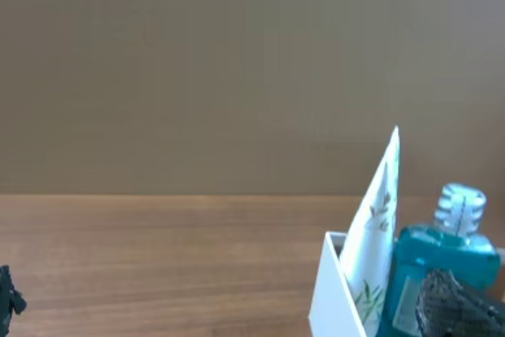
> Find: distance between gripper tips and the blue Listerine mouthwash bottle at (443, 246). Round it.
around 31 cm
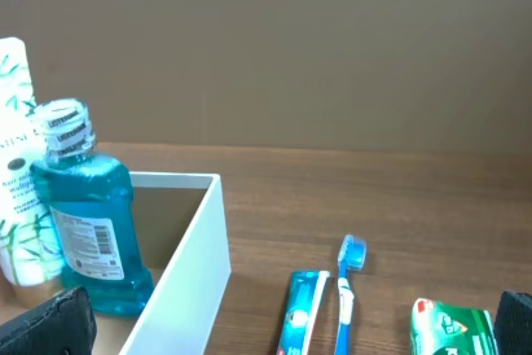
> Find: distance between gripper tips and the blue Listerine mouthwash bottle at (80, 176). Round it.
around 24 cm
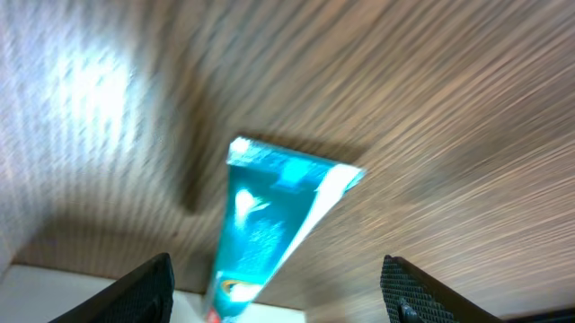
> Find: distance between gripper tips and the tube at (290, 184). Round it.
around 3 cm
